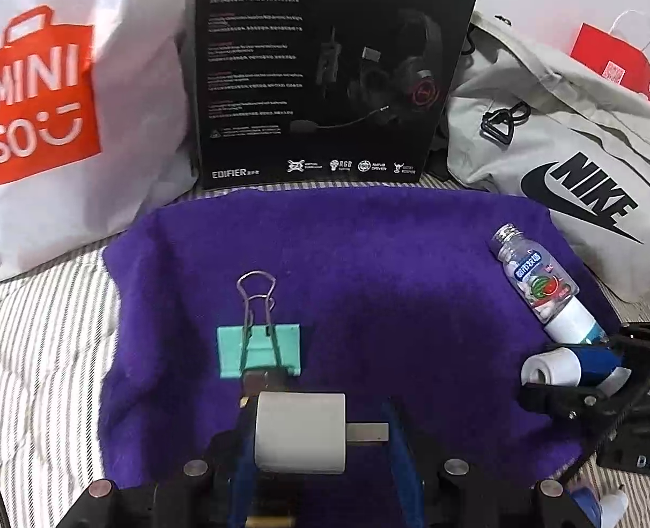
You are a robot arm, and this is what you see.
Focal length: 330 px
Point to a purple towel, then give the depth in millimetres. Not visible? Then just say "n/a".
(384, 249), 237 mm
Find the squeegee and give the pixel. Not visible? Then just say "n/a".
n/a
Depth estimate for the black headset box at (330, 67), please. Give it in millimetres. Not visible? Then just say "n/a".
Looks like 220 mm.
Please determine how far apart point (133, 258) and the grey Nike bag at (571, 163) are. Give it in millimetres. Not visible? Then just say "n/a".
Approximately 359 mm.
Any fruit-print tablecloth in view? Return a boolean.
false
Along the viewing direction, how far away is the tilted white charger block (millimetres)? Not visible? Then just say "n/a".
The depth is 91 mm.
